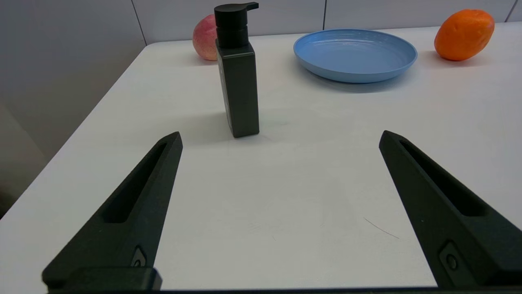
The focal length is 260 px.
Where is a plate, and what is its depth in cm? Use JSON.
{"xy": [350, 55], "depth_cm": 47.3}
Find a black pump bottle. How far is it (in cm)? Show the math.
Location: (236, 55)
Edges: (219, 71), (256, 69)
Apparent size = sqrt((256 - 219)^2 + (71 - 69)^2) = 37 px
True size ≈ 3.7 cm
Distance from the camera = focal length * true size / apparent size = 260 * 3.7 / 37 = 26.0 cm
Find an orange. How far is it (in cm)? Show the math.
Location: (466, 30)
Edges: (448, 18), (480, 50)
Apparent size = sqrt((480 - 448)^2 + (50 - 18)^2) = 45 px
True size ≈ 7.3 cm
Distance from the camera = focal length * true size / apparent size = 260 * 7.3 / 45 = 42.2 cm
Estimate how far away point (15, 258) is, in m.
0.21
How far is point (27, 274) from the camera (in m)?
0.20
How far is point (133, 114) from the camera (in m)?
0.37
